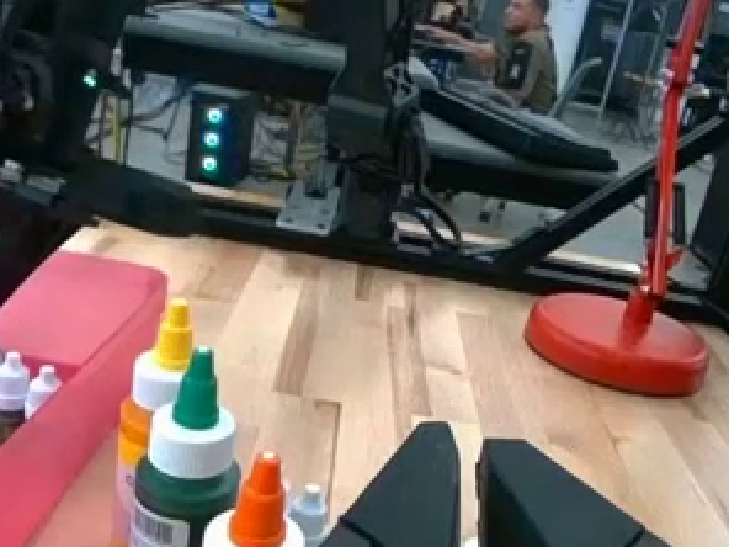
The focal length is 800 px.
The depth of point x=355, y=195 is 76.0 cm.
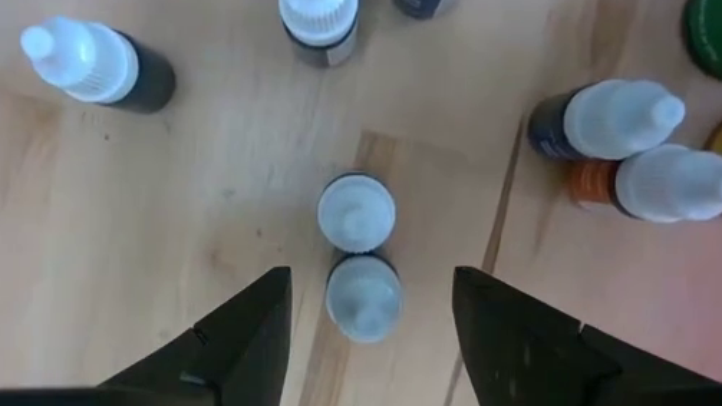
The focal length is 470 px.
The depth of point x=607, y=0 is 13.5 cm.
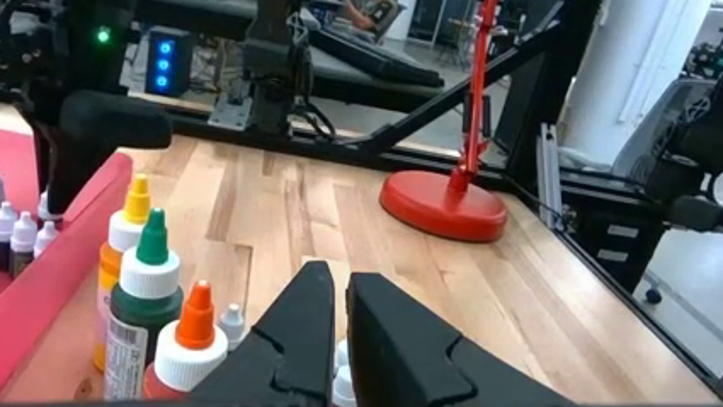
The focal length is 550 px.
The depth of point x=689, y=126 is 76.4 cm.
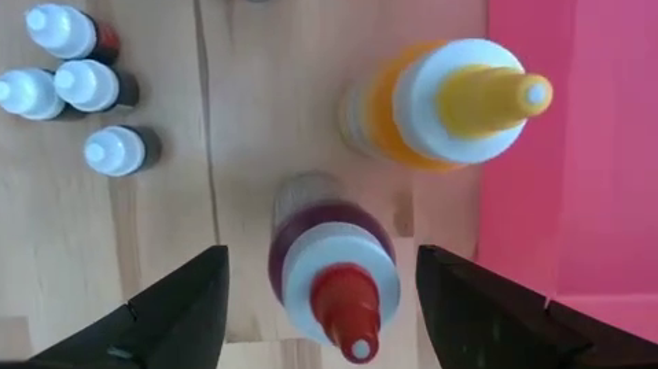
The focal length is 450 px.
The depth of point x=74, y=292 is 18.8 cm.
